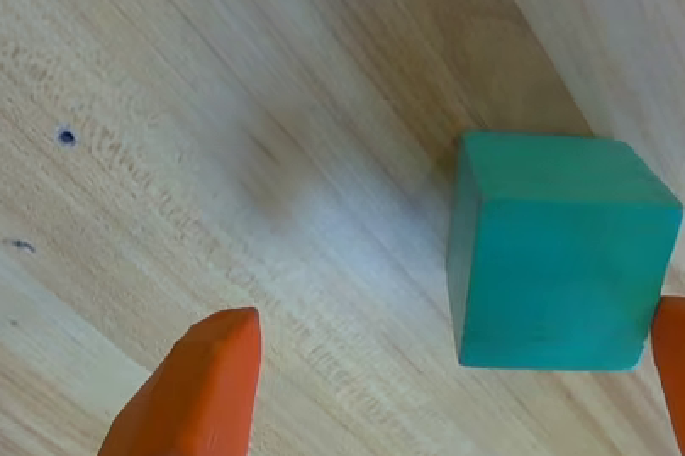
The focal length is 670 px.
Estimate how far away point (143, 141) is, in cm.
15.8
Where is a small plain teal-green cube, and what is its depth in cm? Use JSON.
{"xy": [565, 224], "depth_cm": 13.1}
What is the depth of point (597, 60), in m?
0.15
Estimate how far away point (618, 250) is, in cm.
13.4
